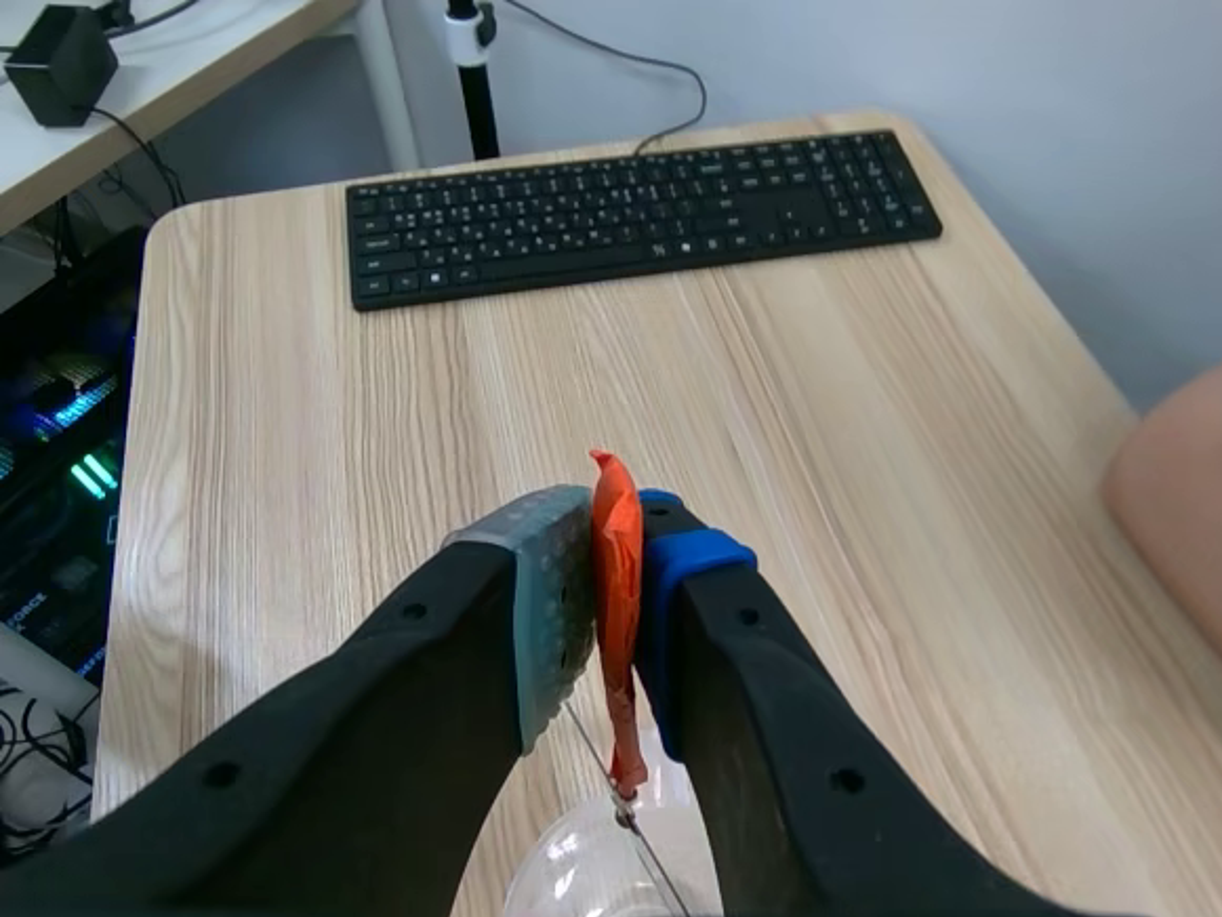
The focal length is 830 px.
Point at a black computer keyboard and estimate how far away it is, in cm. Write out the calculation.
Pixel: (512, 230)
Edges: (349, 249), (917, 182)
Size in pixels = √((917 − 349)² + (249 − 182)²) = 572 px
Real size ≈ 41.5 cm
Distance = focal length × real size ÷ size in pixels = 830 × 41.5 ÷ 572 = 60.2 cm
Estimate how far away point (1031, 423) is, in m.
0.514
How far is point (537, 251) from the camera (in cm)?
56.1
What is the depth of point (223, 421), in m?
0.489
